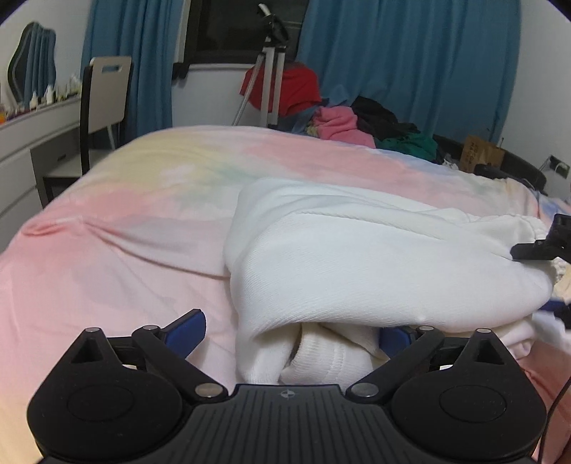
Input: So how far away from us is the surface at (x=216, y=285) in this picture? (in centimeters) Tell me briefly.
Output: In this image, the depth of the surface at (x=216, y=285) is roughly 23.6 centimeters.
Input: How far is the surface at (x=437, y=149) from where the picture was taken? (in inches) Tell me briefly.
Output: Seen from the camera, the surface at (x=437, y=149) lies at a depth of 45.6 inches.
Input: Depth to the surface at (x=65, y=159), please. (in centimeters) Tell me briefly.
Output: From where the picture was taken, the surface at (x=65, y=159) is about 116.2 centimeters away.
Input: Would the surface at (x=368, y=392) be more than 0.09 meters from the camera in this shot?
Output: No.
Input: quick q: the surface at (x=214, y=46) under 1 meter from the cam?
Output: No.
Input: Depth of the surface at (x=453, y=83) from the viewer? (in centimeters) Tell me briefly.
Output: From the lens, the surface at (x=453, y=83) is about 128.6 centimeters away.
